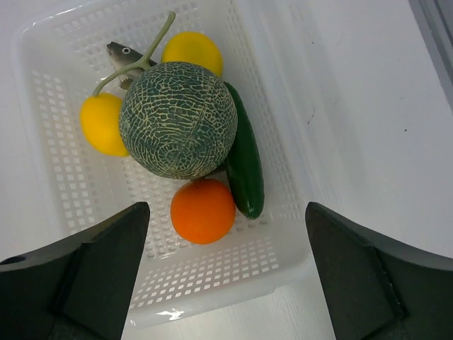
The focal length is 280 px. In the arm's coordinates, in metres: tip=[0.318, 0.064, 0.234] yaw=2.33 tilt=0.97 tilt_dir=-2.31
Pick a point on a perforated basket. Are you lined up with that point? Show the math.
Perforated basket: pixel (186, 279)
Going straight down, the gripper lands at: (245, 204)
Offset right in the image ≈ -0.066 m
Offset up in the image ≈ -0.082 m
Image right, in the arm's axes = (cos(yaw), sin(yaw)) = (cos(2.33), sin(2.33)) = (-0.688, 0.725)
Image up, in the arm's axes = (-sin(yaw), cos(yaw)) = (-0.725, -0.688)
Move = offset right * image right + offset up * image up = -0.066 * (-0.688, 0.725) + (-0.082) * (-0.725, -0.688) = (0.105, 0.009) m
Goal = tip + move = (0.318, 0.064) + (0.105, 0.009) = (0.423, 0.073) m
Distance to move = sqrt(0.105^2 + 0.009^2) = 0.105 m
Lined up (within 0.02 m)? 0.105 >= 0.02, so no
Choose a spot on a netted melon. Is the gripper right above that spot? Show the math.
Netted melon: pixel (178, 116)
Going straight down, the gripper lands at: (245, 204)
Offset right in the image ≈ -0.051 m
Offset up in the image ≈ 0.077 m
Image right, in the arm's axes = (cos(yaw), sin(yaw)) = (cos(2.33), sin(2.33)) = (-0.688, 0.725)
Image up, in the arm's axes = (-sin(yaw), cos(yaw)) = (-0.725, -0.688)
Move = offset right * image right + offset up * image up = -0.051 * (-0.688, 0.725) + 0.077 * (-0.725, -0.688) = (-0.021, -0.090) m
Goal = tip + move = (0.318, 0.064) + (-0.021, -0.090) = (0.297, -0.026) m
Distance to move = sqrt((-0.021)^2 + (-0.090)^2) = 0.092 m
Lined up (within 0.02 m)? 0.092 >= 0.02, so no
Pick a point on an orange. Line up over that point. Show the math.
Orange: pixel (203, 209)
Going straight down, the gripper lands at: (245, 204)
Offset right in the image ≈ -0.043 m
Offset up in the image ≈ -0.005 m
Image right, in the arm's axes = (cos(yaw), sin(yaw)) = (cos(2.33), sin(2.33)) = (-0.688, 0.725)
Image up, in the arm's axes = (-sin(yaw), cos(yaw)) = (-0.725, -0.688)
Move = offset right * image right + offset up * image up = -0.043 * (-0.688, 0.725) + (-0.005) * (-0.725, -0.688) = (0.033, -0.028) m
Goal = tip + move = (0.318, 0.064) + (0.033, -0.028) = (0.351, 0.036) m
Distance to move = sqrt(0.033^2 + (-0.028)^2) = 0.043 m
Lined up to begin with (within 0.02 m)? 0.043 >= 0.02, so no
